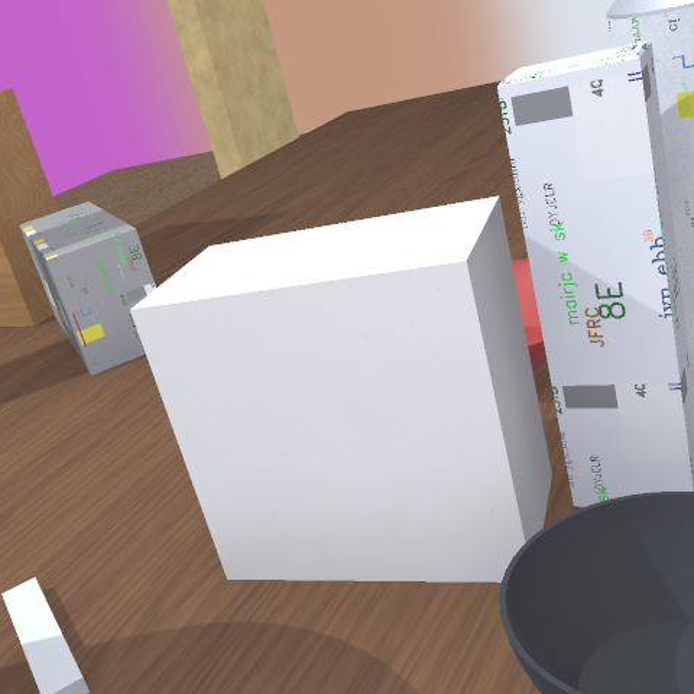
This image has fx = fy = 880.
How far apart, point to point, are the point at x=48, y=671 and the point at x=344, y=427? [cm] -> 10.9
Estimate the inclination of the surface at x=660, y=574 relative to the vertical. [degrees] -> 26
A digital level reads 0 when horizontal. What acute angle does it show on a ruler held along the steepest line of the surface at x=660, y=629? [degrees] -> 2
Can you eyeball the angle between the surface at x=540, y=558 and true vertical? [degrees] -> 11
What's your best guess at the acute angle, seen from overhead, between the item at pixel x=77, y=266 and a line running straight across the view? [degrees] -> 64
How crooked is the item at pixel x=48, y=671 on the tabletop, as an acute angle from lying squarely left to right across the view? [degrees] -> 58
